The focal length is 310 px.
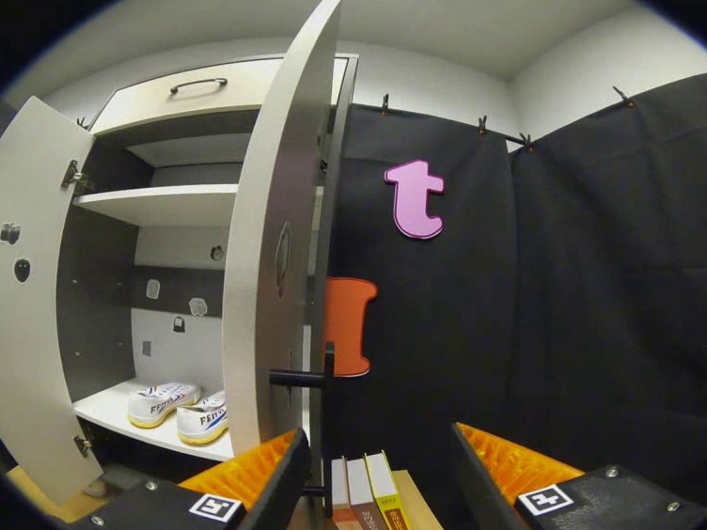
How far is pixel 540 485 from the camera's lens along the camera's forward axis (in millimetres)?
62

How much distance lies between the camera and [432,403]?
69.3 cm

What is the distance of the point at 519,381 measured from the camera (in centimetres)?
74.1

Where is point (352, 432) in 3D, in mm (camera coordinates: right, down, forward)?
(-10, 491, 663)

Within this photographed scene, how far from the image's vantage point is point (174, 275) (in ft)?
2.08

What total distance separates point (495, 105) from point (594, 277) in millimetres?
1267

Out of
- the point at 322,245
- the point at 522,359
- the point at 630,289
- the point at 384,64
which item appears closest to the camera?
the point at 322,245

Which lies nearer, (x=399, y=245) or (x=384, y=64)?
(x=399, y=245)

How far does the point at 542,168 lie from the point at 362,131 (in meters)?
0.59

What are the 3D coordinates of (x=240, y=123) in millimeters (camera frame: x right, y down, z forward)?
(-208, -295, 461)

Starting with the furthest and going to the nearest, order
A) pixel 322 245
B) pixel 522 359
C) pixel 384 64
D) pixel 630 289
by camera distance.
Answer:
pixel 384 64
pixel 522 359
pixel 630 289
pixel 322 245

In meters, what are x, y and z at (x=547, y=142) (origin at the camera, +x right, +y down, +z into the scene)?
(0.631, -0.486, 0.767)

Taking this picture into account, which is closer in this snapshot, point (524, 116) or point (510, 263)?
point (510, 263)

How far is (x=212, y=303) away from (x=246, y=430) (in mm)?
586

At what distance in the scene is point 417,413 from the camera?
0.69 meters

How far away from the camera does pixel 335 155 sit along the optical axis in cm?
35.1

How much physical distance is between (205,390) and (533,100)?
196.8 centimetres

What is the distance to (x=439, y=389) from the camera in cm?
70.2

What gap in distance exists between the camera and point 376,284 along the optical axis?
731 mm

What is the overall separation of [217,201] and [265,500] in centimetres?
48.8

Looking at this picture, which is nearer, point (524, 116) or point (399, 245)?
point (399, 245)

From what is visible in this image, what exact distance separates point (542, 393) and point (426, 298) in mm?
470

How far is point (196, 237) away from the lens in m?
0.65
